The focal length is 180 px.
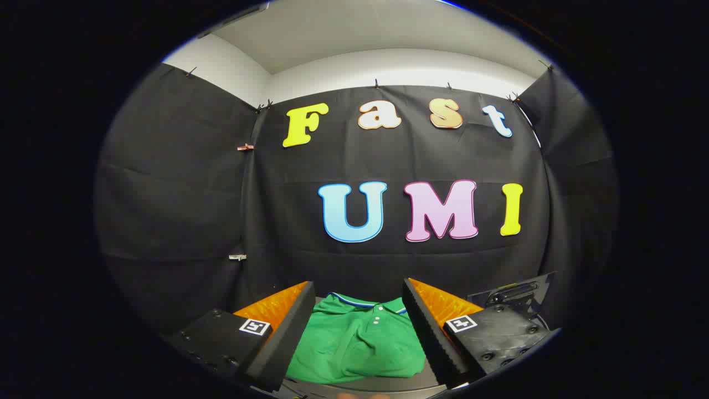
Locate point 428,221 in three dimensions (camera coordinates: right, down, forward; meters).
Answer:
(0.316, 0.092, 0.774)

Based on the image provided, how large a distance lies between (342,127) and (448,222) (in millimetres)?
749

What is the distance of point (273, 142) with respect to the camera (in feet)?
2.831

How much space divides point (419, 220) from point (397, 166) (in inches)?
11.95

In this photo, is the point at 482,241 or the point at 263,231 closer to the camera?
the point at 482,241

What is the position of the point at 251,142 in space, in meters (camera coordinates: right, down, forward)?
(-0.631, -0.412, 0.838)

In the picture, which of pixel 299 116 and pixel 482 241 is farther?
pixel 299 116

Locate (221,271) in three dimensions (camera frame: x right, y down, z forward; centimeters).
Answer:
(-67.6, 38.0, 61.1)

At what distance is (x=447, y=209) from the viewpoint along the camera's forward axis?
76.1 centimetres

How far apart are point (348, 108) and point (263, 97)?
0.661 m

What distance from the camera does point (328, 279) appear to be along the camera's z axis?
2.696 ft

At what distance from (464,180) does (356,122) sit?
2.084 feet

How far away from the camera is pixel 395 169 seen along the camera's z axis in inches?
31.62

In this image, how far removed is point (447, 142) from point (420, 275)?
0.768 meters

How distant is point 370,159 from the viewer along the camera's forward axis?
0.819m

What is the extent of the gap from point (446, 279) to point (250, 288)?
41.74 inches

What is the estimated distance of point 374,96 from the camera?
0.818 m

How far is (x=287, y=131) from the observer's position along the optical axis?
2.811 feet

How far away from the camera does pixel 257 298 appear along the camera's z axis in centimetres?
76.3

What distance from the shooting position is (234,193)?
2.416ft
